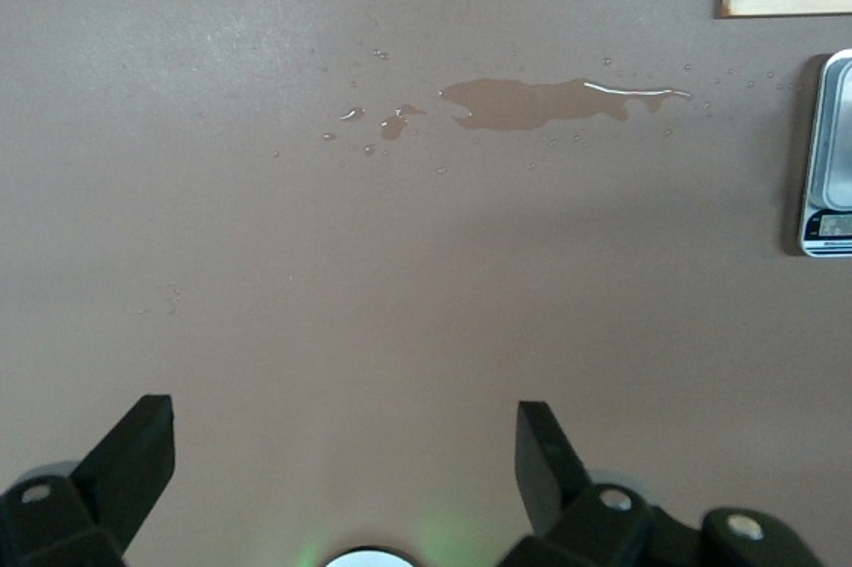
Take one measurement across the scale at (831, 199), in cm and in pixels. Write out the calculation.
Real size ≈ 19.5 cm
Opposite edges: (830, 59), (830, 256)
Size in the image = 256 - 59 = 197 px
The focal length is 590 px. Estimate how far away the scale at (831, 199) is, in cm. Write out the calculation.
Distance = focal length × real size / size in the image = 590 × 19.5 / 197 = 58.4 cm
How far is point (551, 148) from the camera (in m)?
0.59
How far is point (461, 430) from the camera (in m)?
0.67
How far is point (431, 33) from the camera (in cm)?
56.5
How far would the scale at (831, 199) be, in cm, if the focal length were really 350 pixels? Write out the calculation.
Distance = focal length × real size / size in the image = 350 × 19.5 / 197 = 34.6 cm
